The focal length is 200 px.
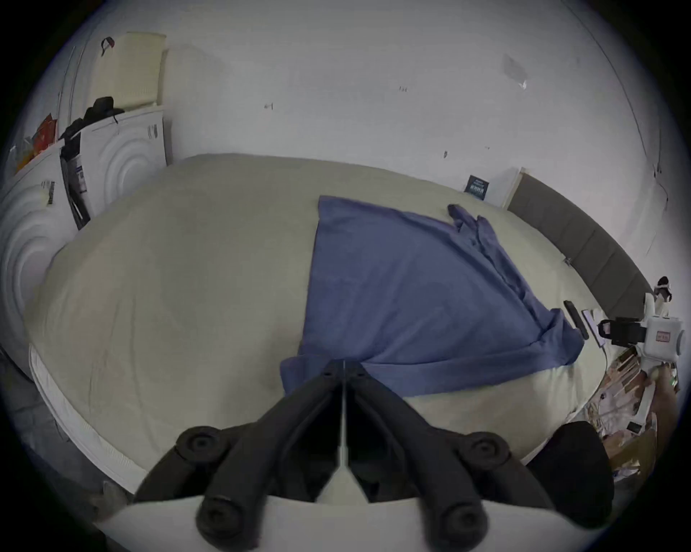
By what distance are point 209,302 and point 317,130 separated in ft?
3.260

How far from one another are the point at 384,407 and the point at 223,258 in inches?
11.67

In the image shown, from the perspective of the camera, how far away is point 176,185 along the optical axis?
46.4 cm

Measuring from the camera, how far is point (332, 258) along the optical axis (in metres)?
0.311

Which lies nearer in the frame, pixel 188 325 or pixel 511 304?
pixel 188 325

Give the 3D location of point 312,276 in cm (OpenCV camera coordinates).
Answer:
(-4.6, -0.1, 27.8)

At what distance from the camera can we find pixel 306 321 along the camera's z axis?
22.5 centimetres

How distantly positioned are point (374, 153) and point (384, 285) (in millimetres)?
940

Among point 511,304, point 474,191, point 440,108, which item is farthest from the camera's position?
point 474,191

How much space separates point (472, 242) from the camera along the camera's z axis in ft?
1.418

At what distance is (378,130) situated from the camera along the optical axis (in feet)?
2.822

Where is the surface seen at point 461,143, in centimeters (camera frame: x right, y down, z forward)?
(66.4, -76.5, 88.7)

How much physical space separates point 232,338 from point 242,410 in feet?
0.256

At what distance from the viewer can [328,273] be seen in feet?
0.939

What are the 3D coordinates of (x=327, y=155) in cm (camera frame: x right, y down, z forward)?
(-9.5, -63.3, 93.9)

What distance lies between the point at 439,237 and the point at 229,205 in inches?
18.68

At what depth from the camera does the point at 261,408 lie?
0.147 m

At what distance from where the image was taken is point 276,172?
24.66 inches

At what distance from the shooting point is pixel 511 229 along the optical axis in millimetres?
702

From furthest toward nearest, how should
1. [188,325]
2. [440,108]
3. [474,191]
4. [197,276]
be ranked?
[474,191]
[440,108]
[197,276]
[188,325]

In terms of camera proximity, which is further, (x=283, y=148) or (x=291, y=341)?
(x=283, y=148)

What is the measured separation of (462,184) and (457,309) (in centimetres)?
115.5

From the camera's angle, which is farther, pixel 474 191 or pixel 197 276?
pixel 474 191
